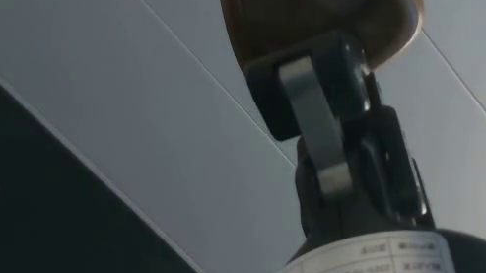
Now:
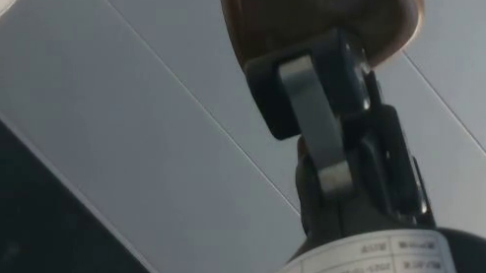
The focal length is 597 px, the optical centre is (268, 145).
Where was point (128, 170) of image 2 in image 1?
[105, 130]
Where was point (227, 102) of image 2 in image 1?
[204, 58]
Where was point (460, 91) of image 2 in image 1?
[441, 43]
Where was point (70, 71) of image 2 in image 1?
[39, 29]
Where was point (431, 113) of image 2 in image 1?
[411, 67]
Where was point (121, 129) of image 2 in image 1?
[96, 88]
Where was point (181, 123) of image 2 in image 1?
[158, 81]
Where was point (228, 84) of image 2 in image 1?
[204, 40]
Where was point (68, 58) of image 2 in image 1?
[36, 15]
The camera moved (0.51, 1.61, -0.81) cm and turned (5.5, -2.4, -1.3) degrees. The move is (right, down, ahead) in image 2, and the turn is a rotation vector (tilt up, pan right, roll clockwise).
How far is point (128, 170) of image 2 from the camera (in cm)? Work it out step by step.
Same point in image 1: (105, 130)
Lens distortion: small
With the camera's turn undone = (105, 130) rotated by (-5.5, 2.4, 1.3) degrees = (131, 184)
Disparity in y = 184 - 170 = 14 px
Pixels from centre = 184 - 145 = 39 px
Depth = (focal length * move down - pixels from centre * move ahead) / disparity = (597 * 1.61 - 39 * (-0.81)) / 14 = (961.17 - (-31.59)) / 14 = 992.76 / 14 = 70.9 cm
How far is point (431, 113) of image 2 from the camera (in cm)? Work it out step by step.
Same point in image 1: (411, 67)
Lens distortion: small
With the camera's turn undone = (411, 67) rotated by (-5.5, 2.4, 1.3) degrees = (438, 128)
Disparity in y = 128 - 113 = 15 px
Pixels from centre = 128 - 145 = -17 px
Depth = (focal length * move down - pixels from centre * move ahead) / disparity = (597 * 1.61 - (-17) * (-0.81)) / 15 = (961.17 - 13.77) / 15 = 947.4 / 15 = 63.2 cm
